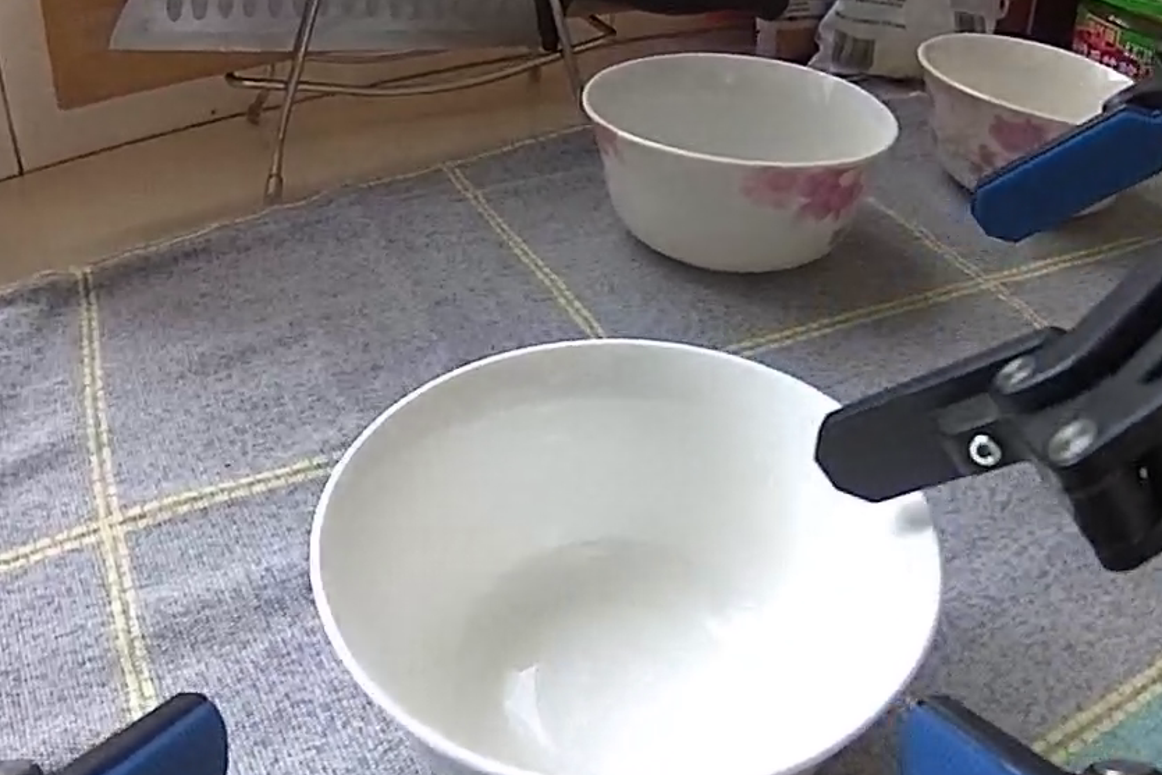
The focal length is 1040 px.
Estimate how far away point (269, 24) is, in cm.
37.0
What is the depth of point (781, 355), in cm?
31.8
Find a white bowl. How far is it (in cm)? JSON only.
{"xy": [718, 124], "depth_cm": 38.9}
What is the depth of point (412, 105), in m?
0.471
